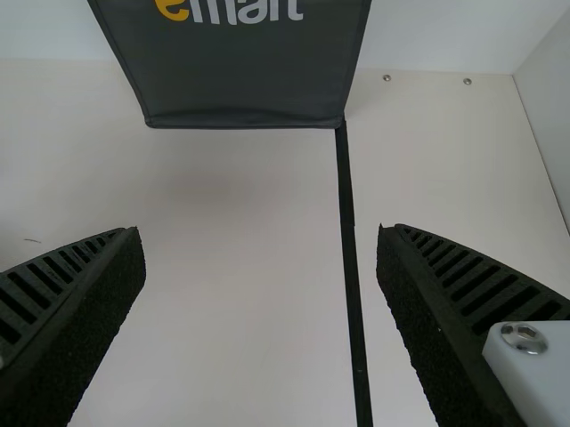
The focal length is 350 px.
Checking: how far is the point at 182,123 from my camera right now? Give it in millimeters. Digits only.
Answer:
516
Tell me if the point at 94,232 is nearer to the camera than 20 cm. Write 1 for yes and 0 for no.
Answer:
0
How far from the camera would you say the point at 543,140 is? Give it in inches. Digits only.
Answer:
20.8
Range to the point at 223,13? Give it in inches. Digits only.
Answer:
13.7
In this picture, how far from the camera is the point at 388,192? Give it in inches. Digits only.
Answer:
19.5
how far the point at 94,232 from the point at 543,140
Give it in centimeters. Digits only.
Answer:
66.3
